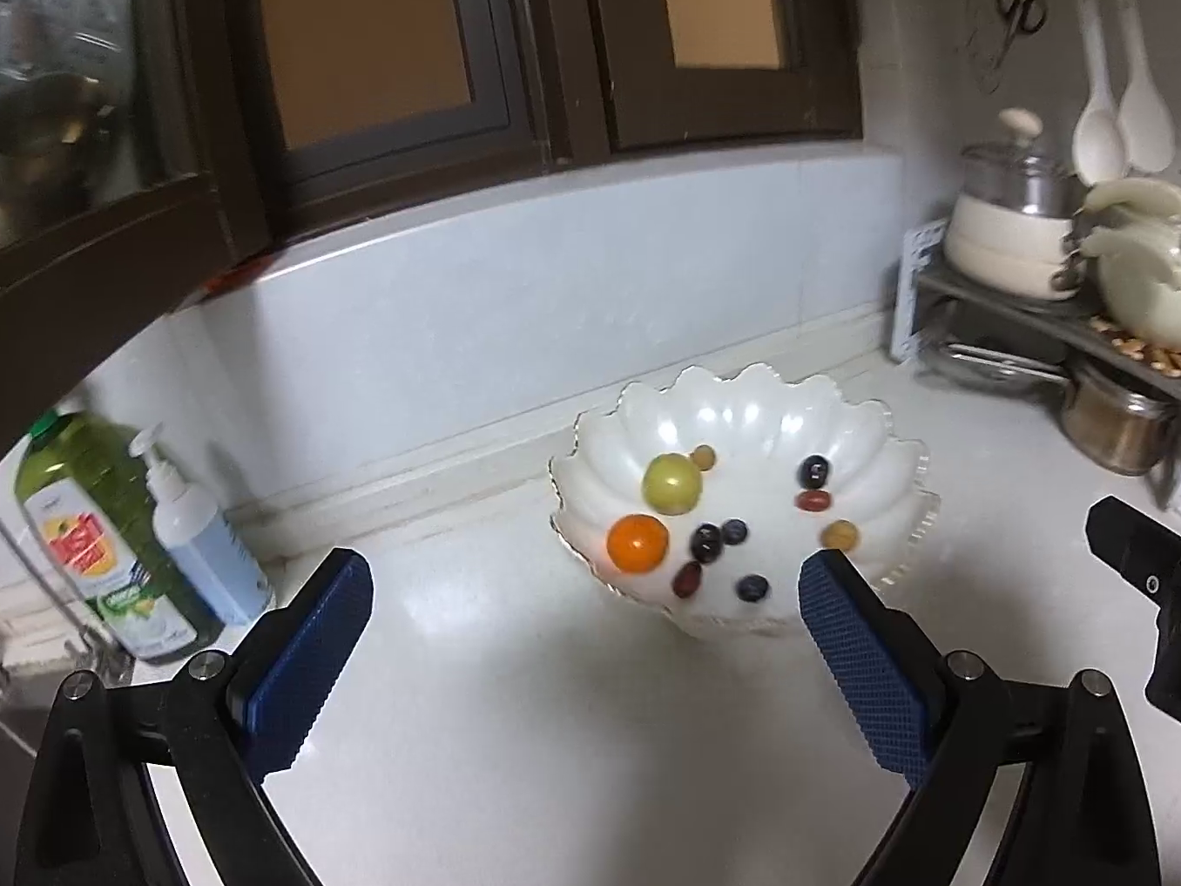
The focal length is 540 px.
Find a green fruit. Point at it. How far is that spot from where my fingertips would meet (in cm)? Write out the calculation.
Where the fingertips would meet: pixel (584, 541), depth ≈ 13.1 cm
Green fruit: pixel (671, 484), depth ≈ 40.0 cm
Ahead = object depth − fingertip depth = 40.0 − 13.1 = 26.9 cm
Right of the fingertips ≈ 6.5 cm
Down from the fingertips ≈ 2.8 cm
Straight-line distance = √(ahead² + right² + down²) = √(26.9² + 6.5² + 2.8²) = 27.8 cm
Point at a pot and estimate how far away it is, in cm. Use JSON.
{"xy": [1015, 209], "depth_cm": 37.6}
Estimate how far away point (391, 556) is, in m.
0.429
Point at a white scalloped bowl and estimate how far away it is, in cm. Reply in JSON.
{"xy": [758, 421], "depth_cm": 46.8}
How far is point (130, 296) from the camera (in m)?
0.206
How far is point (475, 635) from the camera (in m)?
0.352
